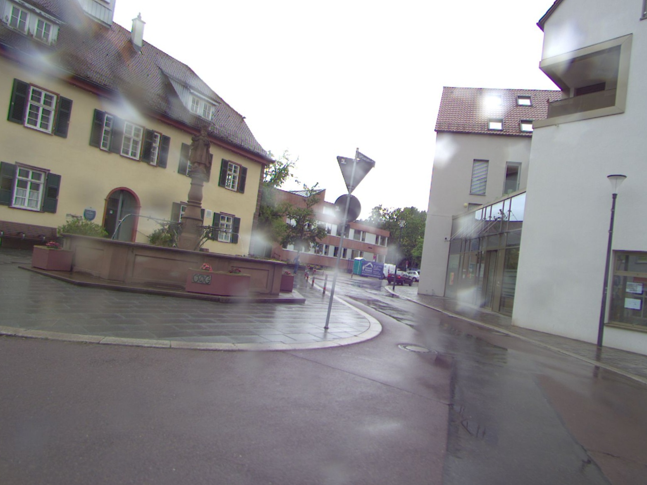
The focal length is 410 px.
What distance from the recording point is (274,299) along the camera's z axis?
427 inches

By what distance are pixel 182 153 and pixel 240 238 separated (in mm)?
6110

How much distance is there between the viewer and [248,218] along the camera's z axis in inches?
1041

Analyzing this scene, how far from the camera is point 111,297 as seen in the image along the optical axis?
27.6 feet

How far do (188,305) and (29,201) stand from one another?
11.9m

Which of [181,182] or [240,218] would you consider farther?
[240,218]

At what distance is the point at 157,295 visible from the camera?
9288mm

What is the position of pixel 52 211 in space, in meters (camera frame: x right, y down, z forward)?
(-11.05, -1.22, 17.60)

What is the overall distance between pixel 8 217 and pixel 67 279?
31.5 ft

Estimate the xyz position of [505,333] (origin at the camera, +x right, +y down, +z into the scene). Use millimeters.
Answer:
(5760, 2770, 12466)

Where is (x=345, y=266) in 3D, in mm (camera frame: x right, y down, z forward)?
(3638, 3658, 64922)

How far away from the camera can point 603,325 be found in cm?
1145

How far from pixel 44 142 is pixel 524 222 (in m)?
19.0

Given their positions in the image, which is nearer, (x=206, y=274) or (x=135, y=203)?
(x=206, y=274)

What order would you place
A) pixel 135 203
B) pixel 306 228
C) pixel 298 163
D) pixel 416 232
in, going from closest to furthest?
1. pixel 135 203
2. pixel 298 163
3. pixel 306 228
4. pixel 416 232

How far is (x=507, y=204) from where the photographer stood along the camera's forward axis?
18.6m

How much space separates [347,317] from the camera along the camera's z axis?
10498mm

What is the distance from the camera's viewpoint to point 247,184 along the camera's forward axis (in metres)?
26.2

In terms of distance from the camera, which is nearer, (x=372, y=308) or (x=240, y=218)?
(x=372, y=308)

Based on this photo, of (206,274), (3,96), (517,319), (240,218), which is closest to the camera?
(206,274)

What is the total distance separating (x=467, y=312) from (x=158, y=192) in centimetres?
1610

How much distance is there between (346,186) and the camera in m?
8.59

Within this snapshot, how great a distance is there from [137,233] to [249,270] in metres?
11.8
